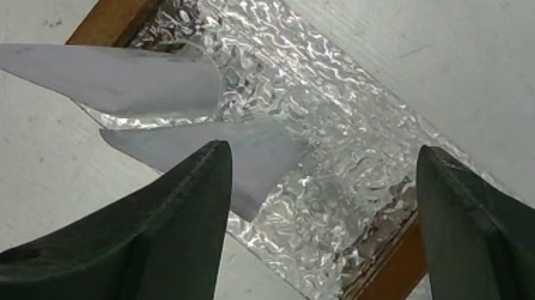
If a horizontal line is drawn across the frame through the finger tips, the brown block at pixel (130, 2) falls above it.
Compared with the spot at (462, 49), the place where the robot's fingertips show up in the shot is lower.
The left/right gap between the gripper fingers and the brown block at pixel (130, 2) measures 3 inches left.
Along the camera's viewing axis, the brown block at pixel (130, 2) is 10 inches out.
